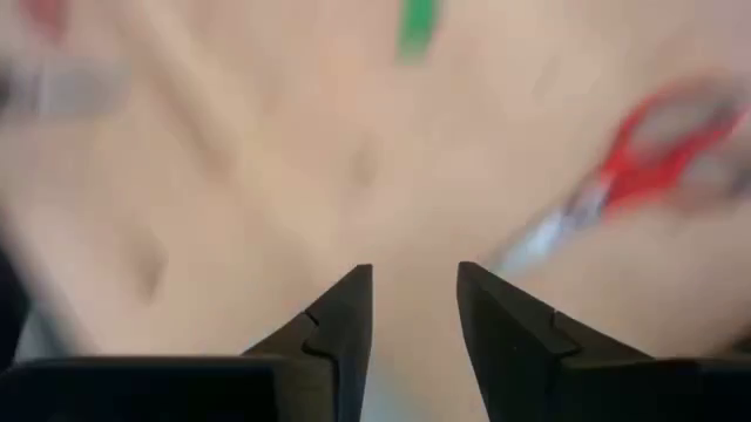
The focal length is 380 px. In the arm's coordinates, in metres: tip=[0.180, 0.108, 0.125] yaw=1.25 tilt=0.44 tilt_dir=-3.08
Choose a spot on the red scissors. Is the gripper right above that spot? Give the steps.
Red scissors: pixel (682, 122)
Where the gripper would land: (430, 250)
Offset right in the picture ≈ 0.152 m
Offset up in the picture ≈ 0.079 m
Picture right, in the arm's axes = (cos(yaw), sin(yaw)) = (cos(1.25), sin(1.25)) = (0.315, 0.949)
Picture up, in the arm's axes = (-sin(yaw), cos(yaw)) = (-0.949, 0.315)
Move = offset right × picture right + offset up × picture up = 0.152 × (0.315, 0.949) + 0.079 × (-0.949, 0.315) = (-0.027, 0.169) m
Target = tip + move = (0.180, 0.108) + (-0.027, 0.169) = (0.153, 0.277) m
Distance to move = √((-0.027)² + 0.169²) = 0.171 m
Lined up (within 0.02 m)? 0.171 ≥ 0.02, so no
